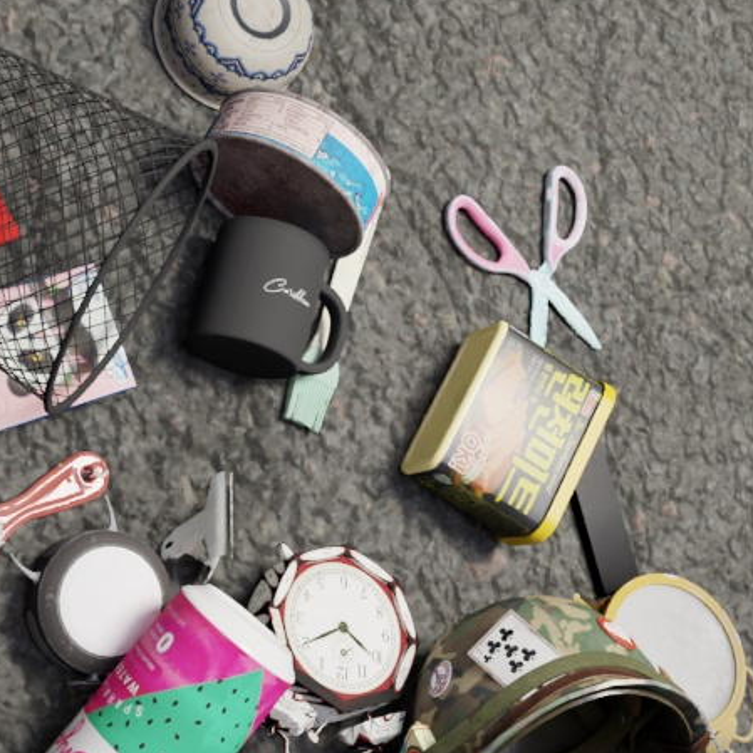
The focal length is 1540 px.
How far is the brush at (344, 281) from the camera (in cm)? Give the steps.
Edges: (349, 149), (314, 434)
Real span across the line of sight ~ 20.8 cm
Apparent span = sqrt((349 - 314)**2 + (434 - 149)**2) = 287 px
Distance = focal length * real span / apparent span = 1540 * 20.8 / 287 = 111.6 cm
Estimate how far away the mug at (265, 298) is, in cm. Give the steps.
Edges: (267, 217), (267, 379)
Real span across the line of sight ~ 11.1 cm
Apparent span = 379 - 217 = 162 px
Distance = focal length * real span / apparent span = 1540 * 11.1 / 162 = 105.5 cm
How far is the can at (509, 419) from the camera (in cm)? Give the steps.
Edges: (556, 358), (464, 512)
Real span across the line of sight ~ 12.9 cm
Apparent span = sqrt((556 - 464)**2 + (512 - 358)**2) = 179 px
Distance = focal length * real span / apparent span = 1540 * 12.9 / 179 = 111.0 cm
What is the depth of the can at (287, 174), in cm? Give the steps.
Edges: (207, 132), (381, 203)
Real span across the line of sight ~ 12.7 cm
Apparent span = sqrt((381 - 207)**2 + (203 - 132)**2) = 188 px
Distance = focal length * real span / apparent span = 1540 * 12.7 / 188 = 104.0 cm
